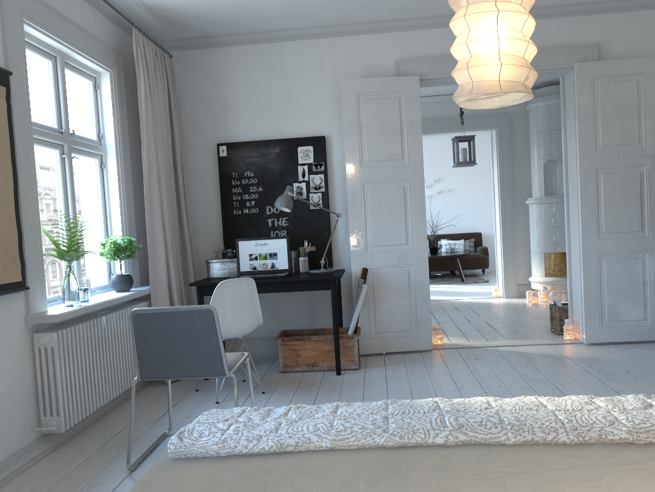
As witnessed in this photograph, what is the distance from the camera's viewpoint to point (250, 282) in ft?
12.5

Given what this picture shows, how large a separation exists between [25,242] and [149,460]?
51.6 inches

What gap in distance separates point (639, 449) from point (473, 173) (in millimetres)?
10804

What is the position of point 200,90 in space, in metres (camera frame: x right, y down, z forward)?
(-1.12, -1.46, 5.00)

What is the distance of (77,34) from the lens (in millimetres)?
3680

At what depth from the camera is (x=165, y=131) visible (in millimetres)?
4487

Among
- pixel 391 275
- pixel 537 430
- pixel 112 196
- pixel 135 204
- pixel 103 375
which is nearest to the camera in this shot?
pixel 537 430

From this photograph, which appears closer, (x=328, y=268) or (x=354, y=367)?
(x=354, y=367)

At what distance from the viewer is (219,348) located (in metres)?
2.70

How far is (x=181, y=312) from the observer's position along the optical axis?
2.65 metres

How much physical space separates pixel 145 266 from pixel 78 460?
196 cm

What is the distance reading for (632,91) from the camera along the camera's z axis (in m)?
4.64

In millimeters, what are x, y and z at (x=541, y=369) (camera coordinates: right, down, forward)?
(1556, 824, 4124)

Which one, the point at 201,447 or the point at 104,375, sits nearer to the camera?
the point at 201,447

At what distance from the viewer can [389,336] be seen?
16.0ft

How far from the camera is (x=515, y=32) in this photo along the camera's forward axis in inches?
85.0

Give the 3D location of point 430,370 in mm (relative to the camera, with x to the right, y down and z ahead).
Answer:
(780, 861, 4283)

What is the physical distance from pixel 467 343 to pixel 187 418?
2.64 m

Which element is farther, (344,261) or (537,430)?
(344,261)

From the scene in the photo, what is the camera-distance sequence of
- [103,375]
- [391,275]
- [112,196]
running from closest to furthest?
[103,375], [112,196], [391,275]

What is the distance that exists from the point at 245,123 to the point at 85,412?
2.76 metres

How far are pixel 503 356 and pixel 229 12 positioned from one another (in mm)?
3466

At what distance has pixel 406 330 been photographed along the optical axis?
16.0 ft
